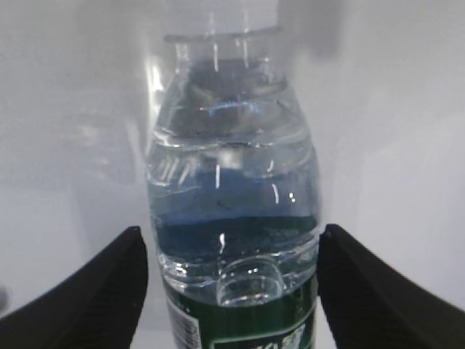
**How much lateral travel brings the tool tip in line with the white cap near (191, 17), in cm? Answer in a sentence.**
Lining my fingers up with the white cap near (191, 17) takes a sideways move of 1.3 centimeters left.

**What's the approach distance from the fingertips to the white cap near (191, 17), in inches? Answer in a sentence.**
The forward offset of the white cap near (191, 17) from the gripper's fingertips along the gripper's axis is 1.4 inches.

